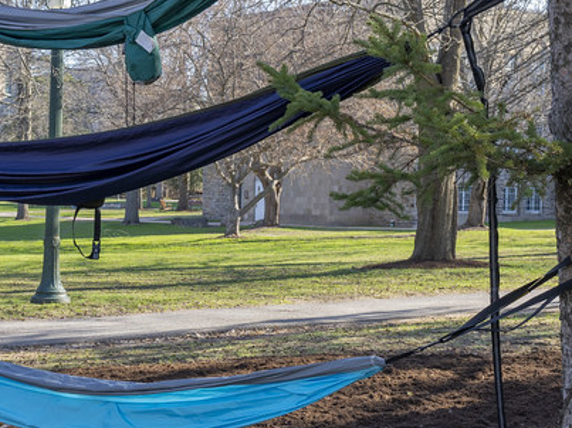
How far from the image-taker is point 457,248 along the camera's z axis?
776 inches

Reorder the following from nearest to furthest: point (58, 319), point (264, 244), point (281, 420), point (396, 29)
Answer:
point (396, 29) → point (281, 420) → point (58, 319) → point (264, 244)

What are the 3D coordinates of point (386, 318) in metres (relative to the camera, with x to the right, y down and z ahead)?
(0.99, 1.03, 9.55)

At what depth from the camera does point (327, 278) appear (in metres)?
13.4

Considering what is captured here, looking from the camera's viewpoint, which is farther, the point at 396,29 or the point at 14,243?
the point at 14,243

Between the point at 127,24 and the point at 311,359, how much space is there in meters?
3.39

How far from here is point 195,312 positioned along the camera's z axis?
10230mm

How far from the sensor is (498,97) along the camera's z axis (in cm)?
1037

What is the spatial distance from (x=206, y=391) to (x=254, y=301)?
7.94 meters

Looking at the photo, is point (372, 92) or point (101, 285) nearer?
point (372, 92)

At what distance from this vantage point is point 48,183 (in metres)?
3.66

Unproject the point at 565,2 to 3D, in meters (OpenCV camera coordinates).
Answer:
(0.81, -0.61, 2.87)

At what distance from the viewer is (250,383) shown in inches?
121

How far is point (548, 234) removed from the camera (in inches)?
945

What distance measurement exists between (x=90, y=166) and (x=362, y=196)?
4.47 ft

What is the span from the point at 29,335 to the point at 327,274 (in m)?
6.13

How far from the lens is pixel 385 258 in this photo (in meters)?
16.7

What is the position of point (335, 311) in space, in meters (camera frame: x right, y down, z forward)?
(0.52, 1.03, 10.14)

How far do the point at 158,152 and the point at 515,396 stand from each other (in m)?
3.00

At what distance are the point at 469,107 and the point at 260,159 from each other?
1740 cm

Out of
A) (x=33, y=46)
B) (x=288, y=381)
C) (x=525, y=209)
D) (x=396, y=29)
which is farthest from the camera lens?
(x=525, y=209)

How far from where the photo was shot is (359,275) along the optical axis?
13653mm

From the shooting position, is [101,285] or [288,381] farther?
[101,285]
